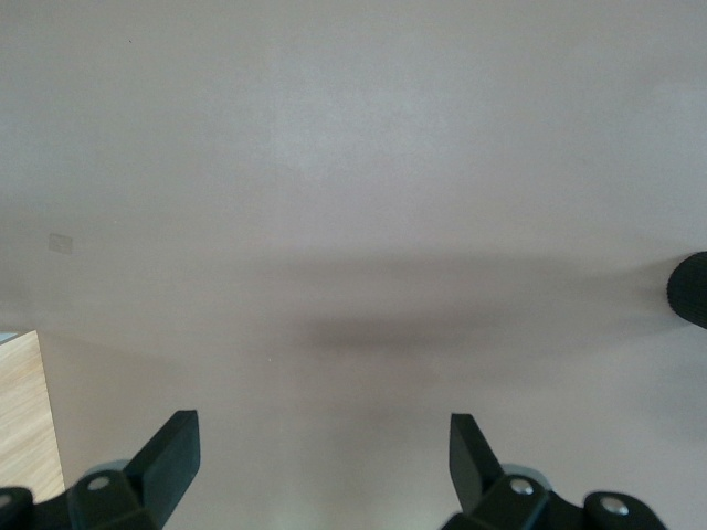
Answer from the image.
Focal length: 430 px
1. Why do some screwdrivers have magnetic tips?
The magnet holds steel screws on the tip so they don't fall off while you line them up.
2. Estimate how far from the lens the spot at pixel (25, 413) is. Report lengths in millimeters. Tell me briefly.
Close to 550 mm.
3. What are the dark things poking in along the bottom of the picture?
Black gripper fingers
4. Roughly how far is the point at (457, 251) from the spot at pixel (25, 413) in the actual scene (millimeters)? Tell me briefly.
My estimate is 594 mm.
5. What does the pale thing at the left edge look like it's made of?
Light wood
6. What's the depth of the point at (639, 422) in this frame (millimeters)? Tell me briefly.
Estimated at 574 mm.
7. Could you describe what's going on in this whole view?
The view shows a mostly bare, pale greyish surface with soft shadows and a gentle sheen. Two black gripper fingers reach in from the bottom, with a corner of something wood-toned at the left. A dark rounded object is partly visible at the right edge.
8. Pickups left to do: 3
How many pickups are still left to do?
3 pickups
